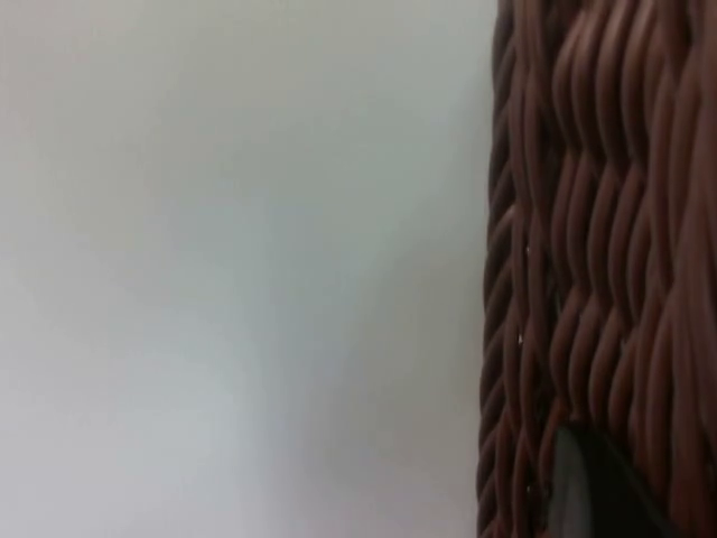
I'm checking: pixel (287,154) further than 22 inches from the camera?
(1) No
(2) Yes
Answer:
1
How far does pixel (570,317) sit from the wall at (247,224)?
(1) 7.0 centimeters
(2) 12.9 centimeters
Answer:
2
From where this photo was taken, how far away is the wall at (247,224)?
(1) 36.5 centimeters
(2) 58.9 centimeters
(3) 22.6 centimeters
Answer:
3
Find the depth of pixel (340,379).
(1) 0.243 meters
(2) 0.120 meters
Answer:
1
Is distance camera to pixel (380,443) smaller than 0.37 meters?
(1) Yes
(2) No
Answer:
1
